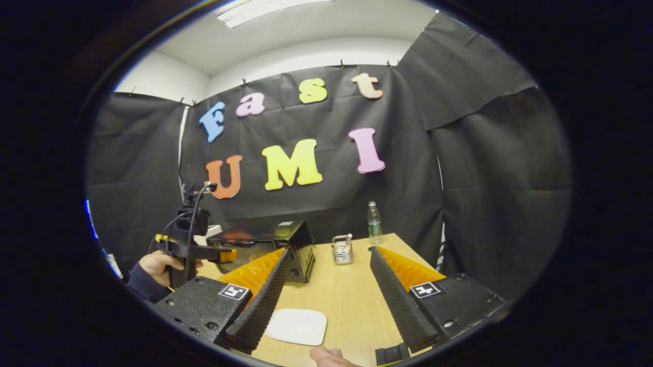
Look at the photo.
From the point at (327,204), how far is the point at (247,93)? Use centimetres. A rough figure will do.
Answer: ~116 centimeters.
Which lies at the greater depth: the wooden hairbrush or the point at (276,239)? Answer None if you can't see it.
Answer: None
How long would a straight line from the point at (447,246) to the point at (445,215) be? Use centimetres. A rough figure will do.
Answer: ~24 centimeters.
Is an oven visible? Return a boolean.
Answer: True
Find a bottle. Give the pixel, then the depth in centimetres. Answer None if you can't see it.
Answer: (374,222), 66 centimeters
